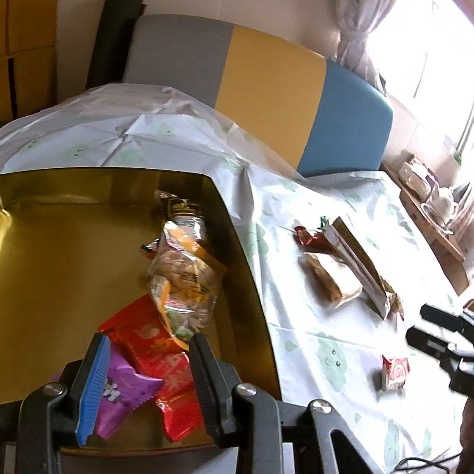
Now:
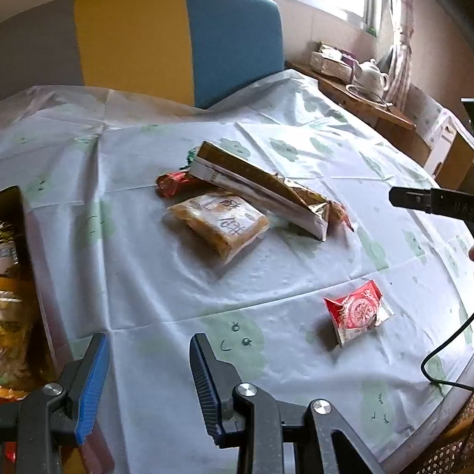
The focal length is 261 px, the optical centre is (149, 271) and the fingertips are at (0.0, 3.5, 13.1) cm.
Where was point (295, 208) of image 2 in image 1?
[377, 289]
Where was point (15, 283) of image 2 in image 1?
[207, 254]
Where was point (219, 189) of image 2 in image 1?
[335, 254]
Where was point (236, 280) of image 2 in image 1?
[336, 322]
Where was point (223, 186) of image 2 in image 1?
[340, 254]
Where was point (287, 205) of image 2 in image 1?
[374, 285]
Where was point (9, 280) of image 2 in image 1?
[202, 249]
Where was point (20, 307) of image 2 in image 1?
[211, 276]
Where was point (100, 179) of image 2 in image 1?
[255, 205]
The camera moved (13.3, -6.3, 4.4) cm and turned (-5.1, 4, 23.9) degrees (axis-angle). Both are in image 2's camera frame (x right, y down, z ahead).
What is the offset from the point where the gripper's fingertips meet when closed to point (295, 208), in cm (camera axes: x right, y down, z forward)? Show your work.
In image 1: (377, 289)
Lens distortion: too large to triangulate
Estimated depth ~ 23.9 cm
Right of the camera ~ 15.5 cm
Down from the camera ~ -6.6 cm
From the fingertips = (right, down, depth) - fingertips = (15.5, -6.6, 23.9) - (0.0, 3.5, 13.1) = (15.5, -10.1, 10.8) cm
Would closing now pinch that exact spot? no
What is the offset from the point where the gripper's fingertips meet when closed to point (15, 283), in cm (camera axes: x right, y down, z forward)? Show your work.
In image 1: (207, 254)
Lens distortion: too large to triangulate
Estimated depth ~ 19.4 cm
Right of the camera ~ -10.9 cm
Down from the camera ~ 1.0 cm
From the fingertips = (right, down, depth) - fingertips = (-10.9, 1.0, 19.4) - (0.0, 3.5, 13.1) = (-10.9, -2.5, 6.3) cm
Would closing now pinch that exact spot? no
